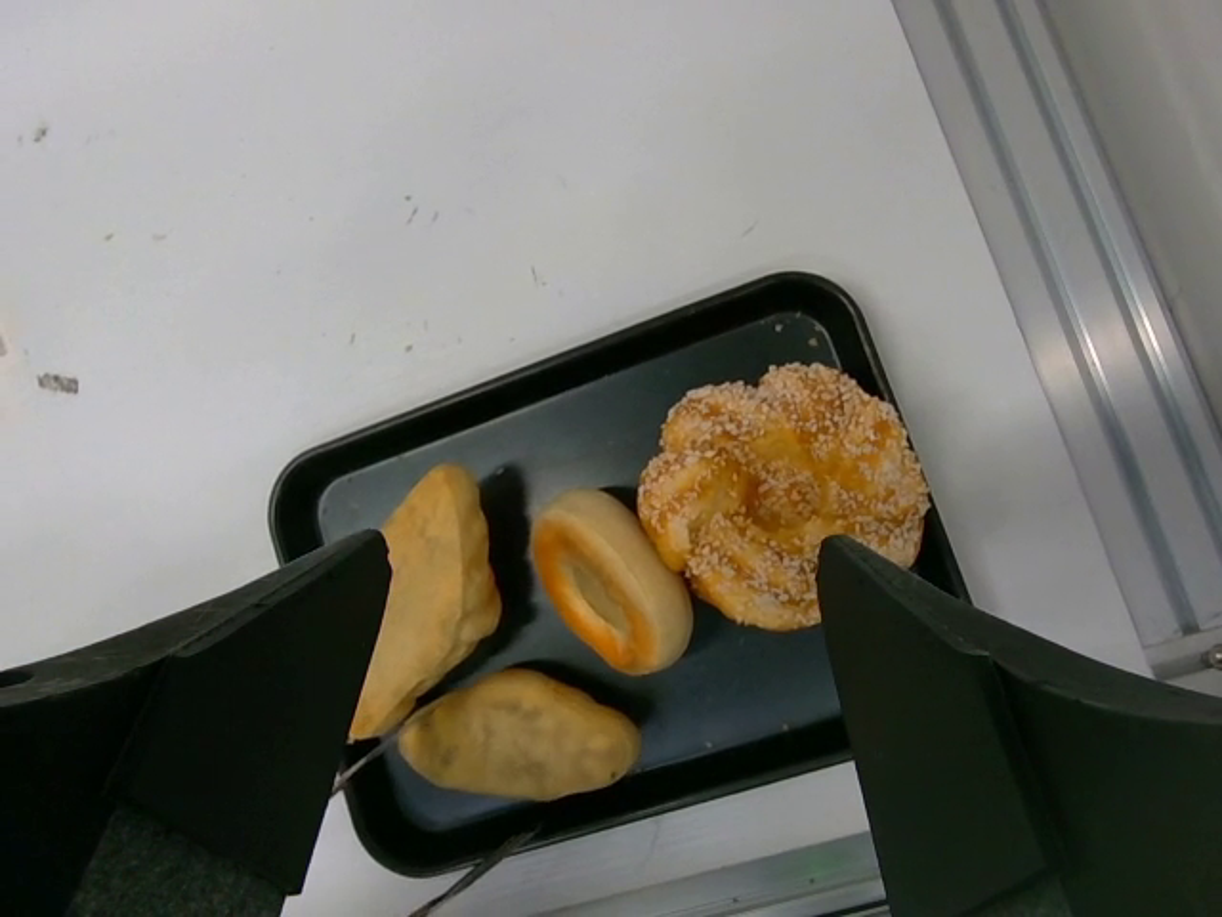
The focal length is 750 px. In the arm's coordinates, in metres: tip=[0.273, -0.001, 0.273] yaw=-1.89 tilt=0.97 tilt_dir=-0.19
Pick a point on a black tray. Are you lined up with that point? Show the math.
Black tray: pixel (745, 715)
Spot straight below the gripper: (693, 531)
Gap right in the image ~ 0.018 m
Gap up in the image ~ -0.097 m
Image right, in the arm's axes = (cos(yaw), sin(yaw)) = (cos(-1.89), sin(-1.89)) = (-0.314, -0.949)
Image up, in the arm's axes = (-sin(yaw), cos(yaw)) = (0.949, -0.314)
Move = gap right * image right + gap up * image up = 0.018 * (-0.314, -0.949) + (-0.097) * (0.949, -0.314) = (-0.098, 0.013) m
New position = tip + move = (0.273, -0.001) + (-0.098, 0.013) = (0.175, 0.012) m
Length of the move = sqrt((-0.098)**2 + 0.013**2) = 0.099 m
Lined up (within 0.02 m)? 0.099 >= 0.02, so no
